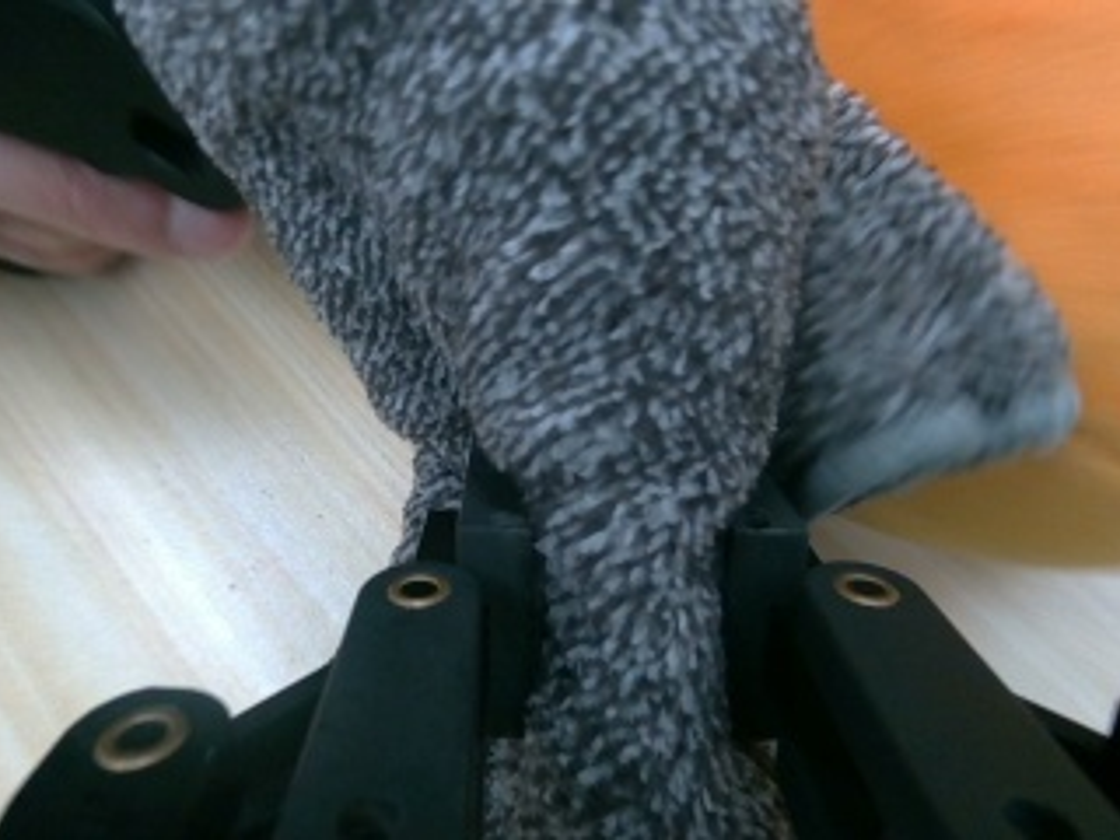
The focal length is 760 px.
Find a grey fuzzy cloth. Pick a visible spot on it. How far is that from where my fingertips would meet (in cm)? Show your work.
Where the fingertips would meet: at (590, 464), depth ≈ 11.2 cm
Grey fuzzy cloth: at (649, 274), depth ≈ 7.0 cm
Forward = object depth - fingertip depth = 7.0 - 11.2 = -4.2 cm
Right of the fingertips ≈ 0.2 cm
Down from the fingertips ≈ -2.0 cm
Distance = √(forward² + right² + down²) = √((-4.2)² + 0.2² + (-2.0)²) = 4.7 cm
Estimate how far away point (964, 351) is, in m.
0.09
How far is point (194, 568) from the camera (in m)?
0.17
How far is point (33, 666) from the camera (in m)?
0.16
